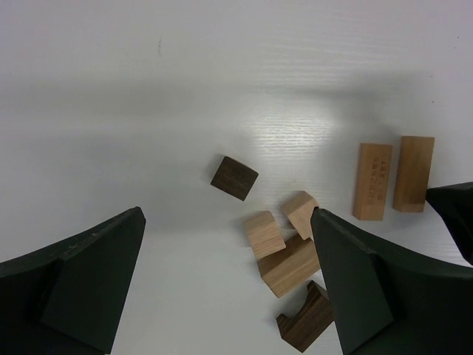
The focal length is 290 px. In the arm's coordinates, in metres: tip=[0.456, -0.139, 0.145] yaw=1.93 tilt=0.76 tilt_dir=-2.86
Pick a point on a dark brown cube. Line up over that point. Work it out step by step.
Dark brown cube: at (235, 177)
Where the gripper would land: (222, 183)
Error right in the image ~ 0.012 m
Error up in the image ~ 0.005 m
Image right, in the arm's axes = (cos(yaw), sin(yaw)) = (cos(1.93), sin(1.93)) = (-0.352, 0.936)
Image up, in the arm's axes = (-sin(yaw), cos(yaw)) = (-0.936, -0.352)
Move = error right * image right + error up * image up = 0.012 * (-0.352, 0.936) + 0.005 * (-0.936, -0.352) = (-0.009, 0.009) m
Goal = tip + move = (0.456, -0.139) + (-0.009, 0.009) = (0.447, -0.130) m
Distance to move = sqrt((-0.009)**2 + 0.009**2) = 0.013 m
Lined up before the move (within 0.02 m)? 0.013 < 0.02, so yes
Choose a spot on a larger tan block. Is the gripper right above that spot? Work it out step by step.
Larger tan block: at (290, 265)
Where the gripper would land: (222, 183)
Error right in the image ~ 0.062 m
Error up in the image ~ -0.077 m
Image right, in the arm's axes = (cos(yaw), sin(yaw)) = (cos(1.93), sin(1.93)) = (-0.352, 0.936)
Image up, in the arm's axes = (-sin(yaw), cos(yaw)) = (-0.936, -0.352)
Move = error right * image right + error up * image up = 0.062 * (-0.352, 0.936) + (-0.077) * (-0.936, -0.352) = (0.050, 0.085) m
Goal = tip + move = (0.456, -0.139) + (0.050, 0.085) = (0.506, -0.054) m
Distance to move = sqrt(0.050**2 + 0.085**2) = 0.099 m
Lined up (within 0.02 m)? 0.099 >= 0.02, so no
